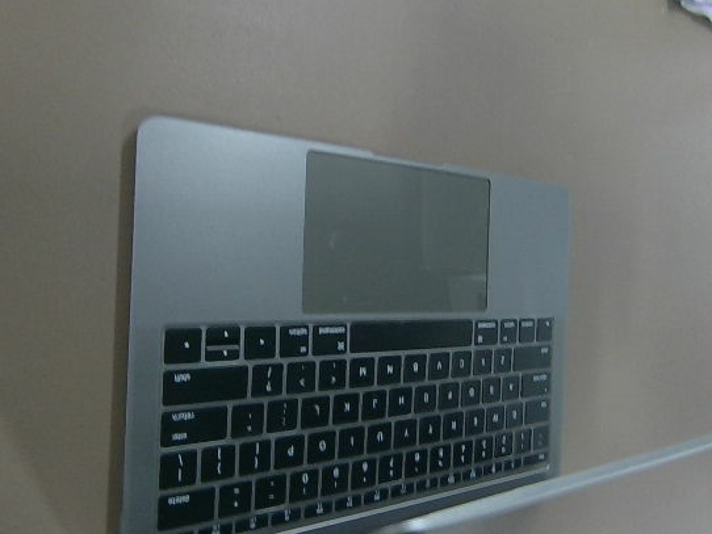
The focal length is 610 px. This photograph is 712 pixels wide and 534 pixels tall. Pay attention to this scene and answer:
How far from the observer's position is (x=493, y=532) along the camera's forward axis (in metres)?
0.41

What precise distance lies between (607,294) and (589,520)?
17.7 cm

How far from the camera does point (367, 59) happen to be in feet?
1.13

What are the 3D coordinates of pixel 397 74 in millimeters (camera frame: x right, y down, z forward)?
(24, -114, 358)

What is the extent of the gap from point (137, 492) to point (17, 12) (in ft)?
0.68

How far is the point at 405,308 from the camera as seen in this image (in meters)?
0.35

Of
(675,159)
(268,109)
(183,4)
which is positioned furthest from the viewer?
(675,159)

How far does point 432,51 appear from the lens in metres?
0.37

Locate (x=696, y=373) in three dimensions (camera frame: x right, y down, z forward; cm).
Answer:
(31.9, 10.0, 57.1)

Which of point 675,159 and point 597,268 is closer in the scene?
point 597,268

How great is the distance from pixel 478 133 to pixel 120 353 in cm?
25.7

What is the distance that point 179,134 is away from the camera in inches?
10.94

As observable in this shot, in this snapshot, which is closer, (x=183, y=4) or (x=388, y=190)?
(x=183, y=4)

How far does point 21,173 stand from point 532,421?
342mm

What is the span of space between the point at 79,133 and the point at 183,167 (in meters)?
0.04

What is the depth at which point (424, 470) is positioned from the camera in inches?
14.39

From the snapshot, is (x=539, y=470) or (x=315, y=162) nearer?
(x=315, y=162)

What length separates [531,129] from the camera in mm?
427

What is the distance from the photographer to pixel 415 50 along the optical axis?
366mm

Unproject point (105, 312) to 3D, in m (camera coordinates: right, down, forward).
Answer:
(-0.110, 0.020, 0.269)

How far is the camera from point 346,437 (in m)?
0.33

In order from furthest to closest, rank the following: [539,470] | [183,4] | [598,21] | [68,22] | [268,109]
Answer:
[598,21], [539,470], [268,109], [183,4], [68,22]

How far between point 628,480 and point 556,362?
0.16m
